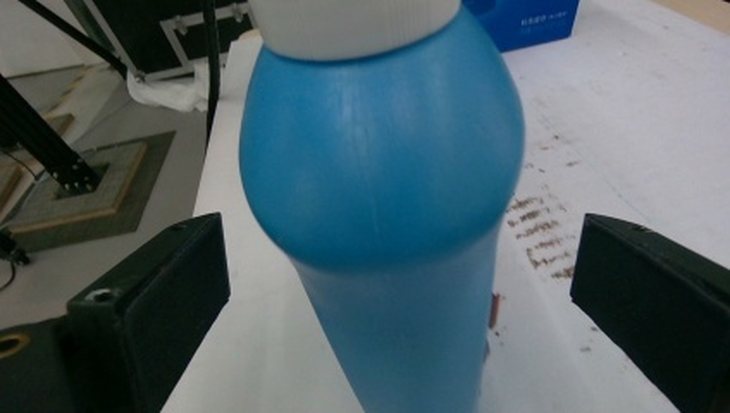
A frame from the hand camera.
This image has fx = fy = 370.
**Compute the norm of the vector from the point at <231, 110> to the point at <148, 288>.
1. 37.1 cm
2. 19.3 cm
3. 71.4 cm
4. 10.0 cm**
1.

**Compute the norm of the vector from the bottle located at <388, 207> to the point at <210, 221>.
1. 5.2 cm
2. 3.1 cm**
1.

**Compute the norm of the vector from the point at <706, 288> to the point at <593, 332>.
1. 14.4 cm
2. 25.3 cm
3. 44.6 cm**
1.

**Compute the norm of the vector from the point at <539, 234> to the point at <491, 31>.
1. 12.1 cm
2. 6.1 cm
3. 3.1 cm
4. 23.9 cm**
4.

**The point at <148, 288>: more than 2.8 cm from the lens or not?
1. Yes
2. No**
1.

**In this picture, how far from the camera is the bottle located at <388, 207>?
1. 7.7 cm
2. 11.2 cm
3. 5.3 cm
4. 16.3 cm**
3.

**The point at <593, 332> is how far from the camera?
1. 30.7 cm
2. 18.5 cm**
2.

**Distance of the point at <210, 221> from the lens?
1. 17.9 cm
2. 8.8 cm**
2.

